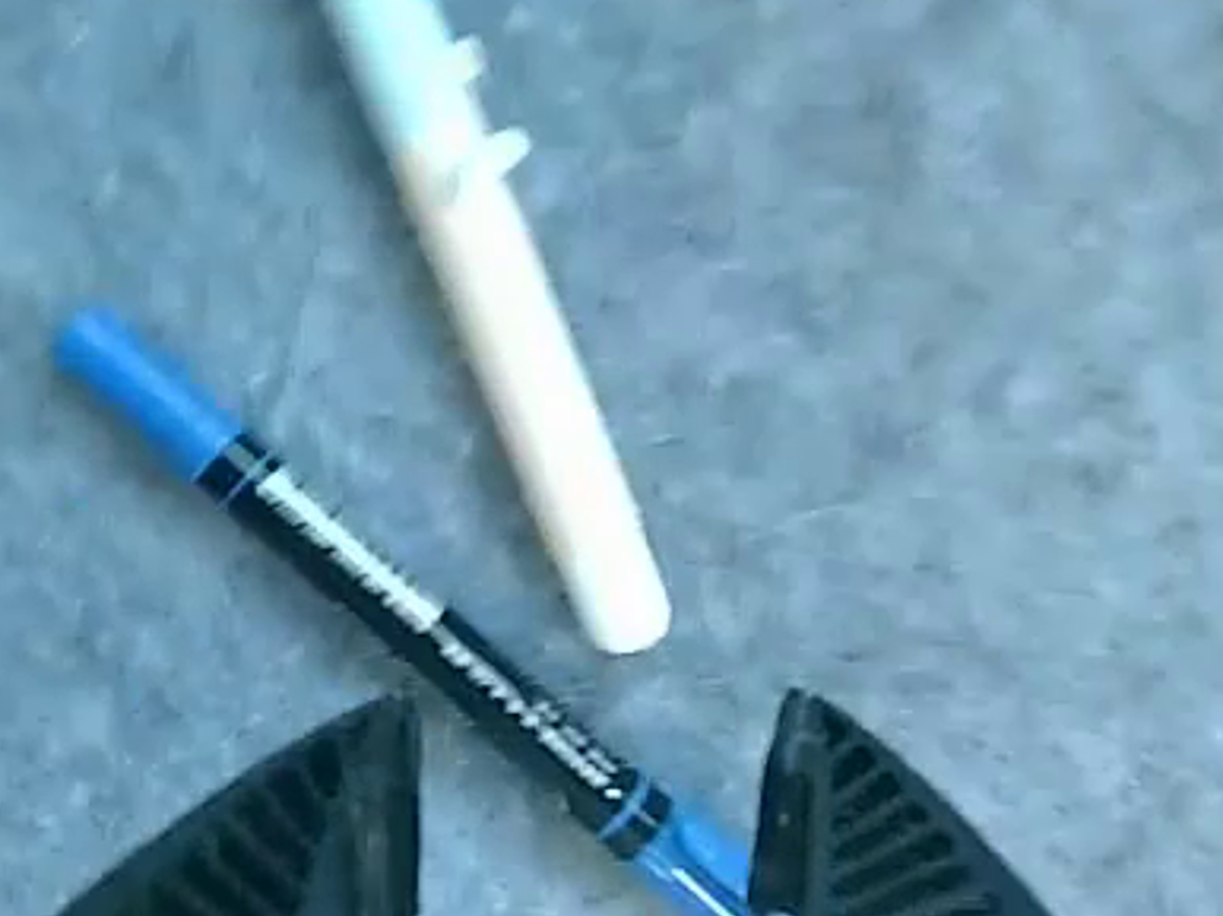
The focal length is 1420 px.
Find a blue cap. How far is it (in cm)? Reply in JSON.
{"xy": [102, 356], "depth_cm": 17.7}
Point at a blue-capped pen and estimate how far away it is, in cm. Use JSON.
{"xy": [679, 854], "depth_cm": 18.9}
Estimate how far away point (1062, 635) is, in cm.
19.4
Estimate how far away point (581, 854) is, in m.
0.194
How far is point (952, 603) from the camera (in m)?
0.193
